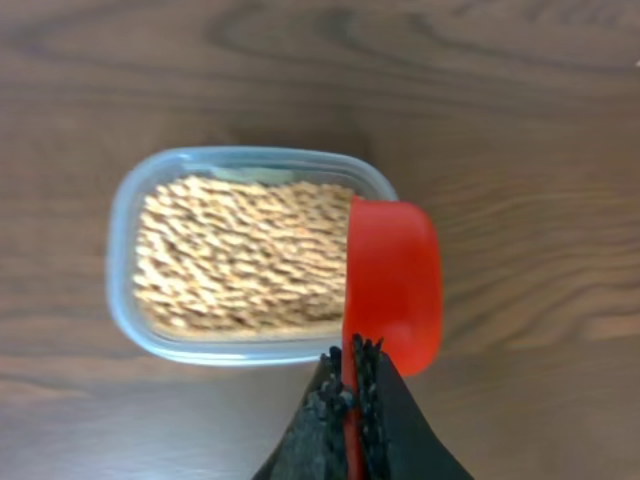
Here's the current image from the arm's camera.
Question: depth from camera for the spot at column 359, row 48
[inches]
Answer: 14.0

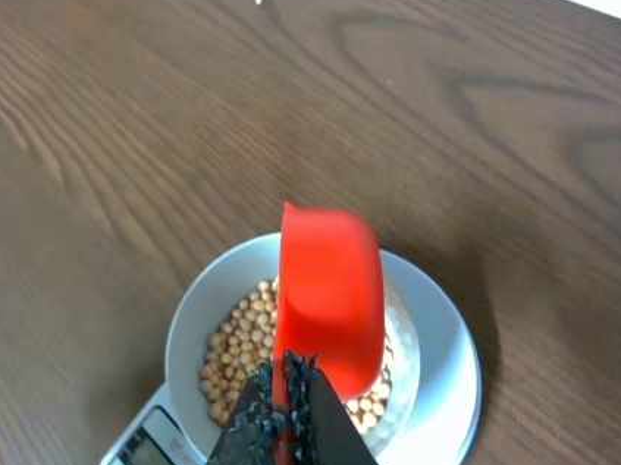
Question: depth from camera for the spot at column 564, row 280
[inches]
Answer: 11.5

